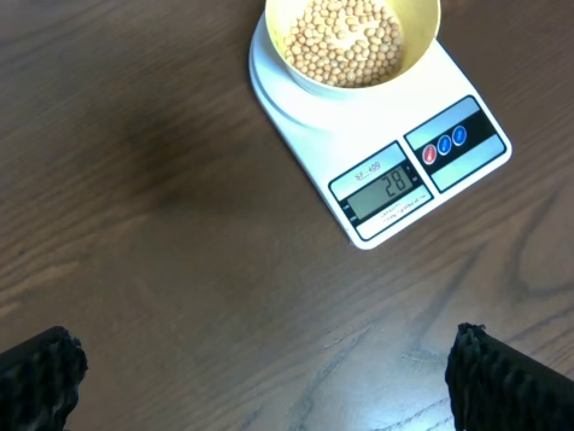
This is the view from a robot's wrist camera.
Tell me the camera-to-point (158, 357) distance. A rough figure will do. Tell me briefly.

Roughly 31 cm.

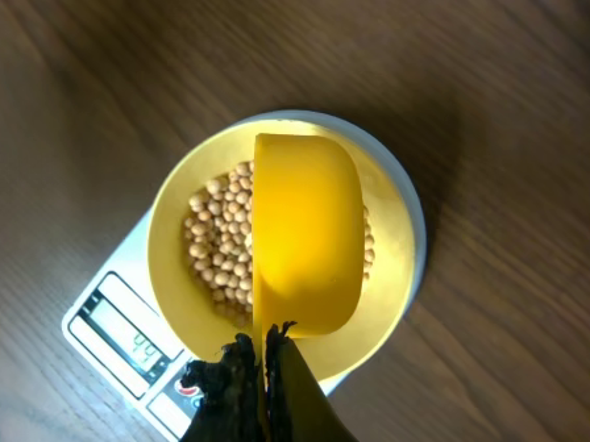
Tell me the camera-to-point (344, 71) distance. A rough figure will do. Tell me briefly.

Roughly 27 cm.

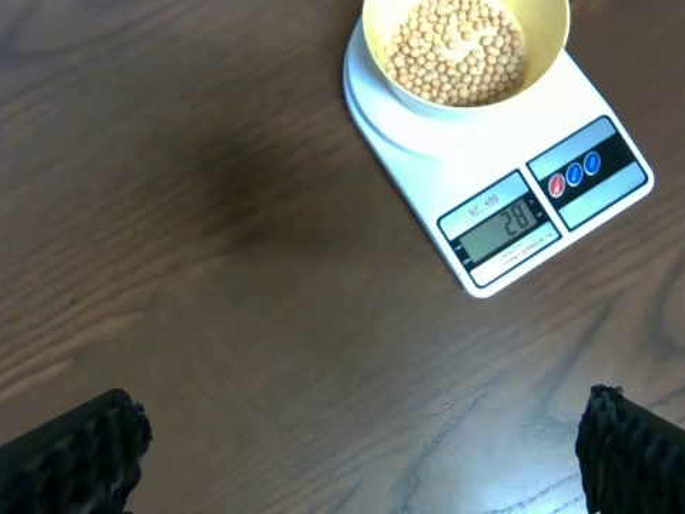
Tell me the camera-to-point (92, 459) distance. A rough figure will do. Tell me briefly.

Roughly 8 cm.

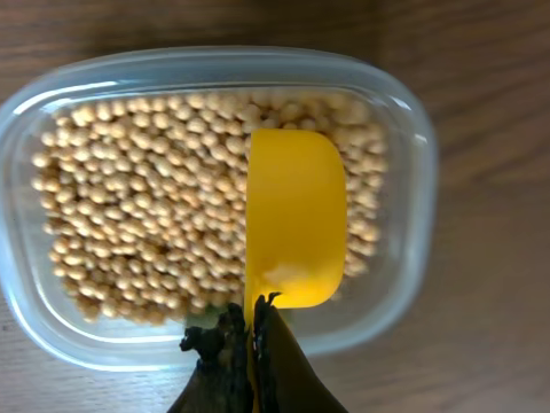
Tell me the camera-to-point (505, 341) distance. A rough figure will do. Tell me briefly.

Roughly 28 cm.

